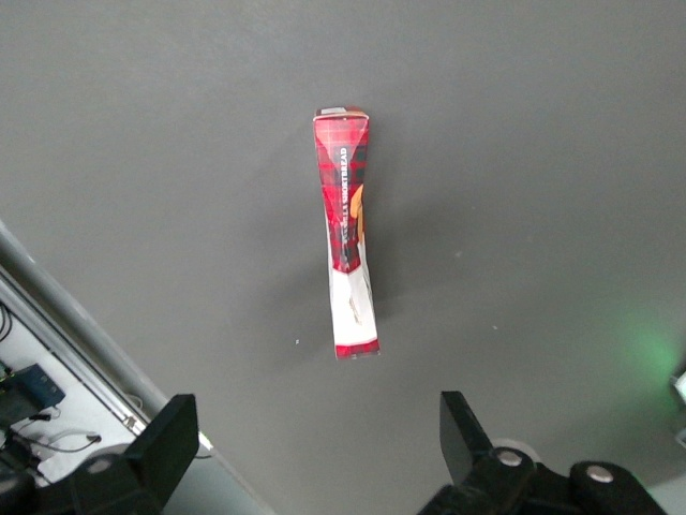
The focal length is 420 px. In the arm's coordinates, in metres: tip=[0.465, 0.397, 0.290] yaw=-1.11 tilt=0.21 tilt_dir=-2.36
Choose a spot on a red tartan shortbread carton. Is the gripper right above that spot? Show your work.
Red tartan shortbread carton: pixel (341, 128)
Spot straight below the gripper: (313, 214)
Gap right in the image: about 0.023 m
Gap up in the image: about 0.090 m
Image right, in the arm's axes = (cos(yaw), sin(yaw)) = (cos(-1.11), sin(-1.11)) = (0.445, -0.896)
Image up, in the arm's axes = (-sin(yaw), cos(yaw)) = (0.896, 0.445)
Move = gap right * image right + gap up * image up = 0.023 * (0.445, -0.896) + 0.090 * (0.896, 0.445) = (0.091, 0.019) m
Goal = tip + move = (0.465, 0.397) + (0.091, 0.019) = (0.556, 0.416) m
Length of the move = sqrt(0.091^2 + 0.019^2) = 0.093 m
Lined up (within 0.02 m)? 0.093 >= 0.02, so no
